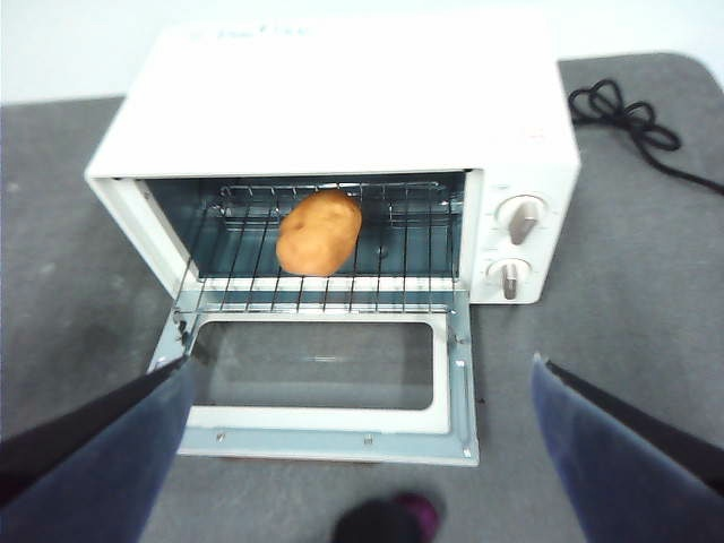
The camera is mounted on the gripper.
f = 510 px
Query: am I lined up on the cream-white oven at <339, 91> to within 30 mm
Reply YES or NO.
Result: NO
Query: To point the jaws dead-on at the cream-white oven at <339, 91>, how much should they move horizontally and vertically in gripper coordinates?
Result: 0.026 m left and 0.057 m up
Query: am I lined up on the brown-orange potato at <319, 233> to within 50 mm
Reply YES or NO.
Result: NO
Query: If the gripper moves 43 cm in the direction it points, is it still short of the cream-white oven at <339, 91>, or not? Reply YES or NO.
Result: NO
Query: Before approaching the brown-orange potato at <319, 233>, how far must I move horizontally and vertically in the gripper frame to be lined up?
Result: 0.043 m left and 0.052 m down
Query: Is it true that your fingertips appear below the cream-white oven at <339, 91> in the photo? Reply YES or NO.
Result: YES
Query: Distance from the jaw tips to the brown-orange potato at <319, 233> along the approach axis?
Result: approx. 0.300 m
